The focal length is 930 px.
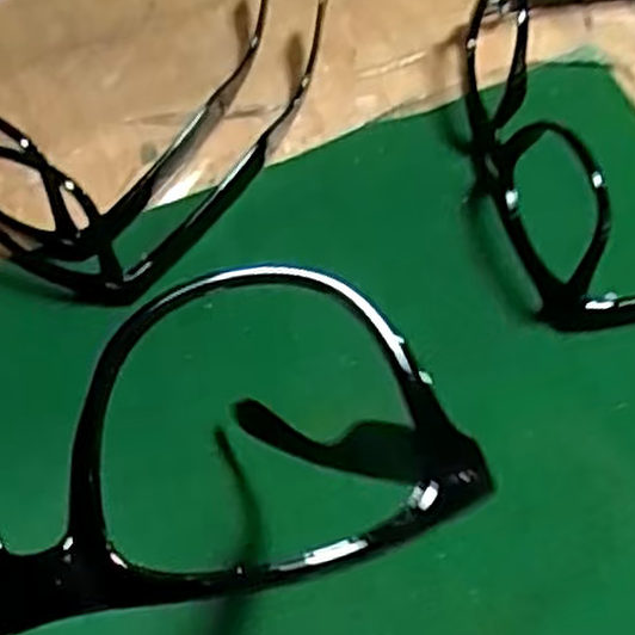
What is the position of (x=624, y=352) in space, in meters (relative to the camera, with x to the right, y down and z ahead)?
(0.106, 0.012, 0.320)

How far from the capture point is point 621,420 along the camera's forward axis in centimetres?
30.7

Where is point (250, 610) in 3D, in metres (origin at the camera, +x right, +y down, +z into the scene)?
(-0.020, 0.087, 0.280)

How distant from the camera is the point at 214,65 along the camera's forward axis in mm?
381

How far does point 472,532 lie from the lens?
0.288m

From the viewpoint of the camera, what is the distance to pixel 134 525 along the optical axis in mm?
298

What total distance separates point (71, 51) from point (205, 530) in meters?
0.203

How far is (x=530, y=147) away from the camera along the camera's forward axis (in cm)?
33.0

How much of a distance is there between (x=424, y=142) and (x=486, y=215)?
39mm

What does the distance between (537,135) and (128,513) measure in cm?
19.0

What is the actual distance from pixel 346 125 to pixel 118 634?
0.677ft

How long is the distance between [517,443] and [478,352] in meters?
0.035

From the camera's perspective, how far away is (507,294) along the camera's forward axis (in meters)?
0.331

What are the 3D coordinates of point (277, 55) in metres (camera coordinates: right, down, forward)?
(-0.016, -0.109, 0.384)

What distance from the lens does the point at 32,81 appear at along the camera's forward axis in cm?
37.5

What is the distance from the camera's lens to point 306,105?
369 millimetres

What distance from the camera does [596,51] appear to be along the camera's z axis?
382 mm

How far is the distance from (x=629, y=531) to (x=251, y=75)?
0.719 ft
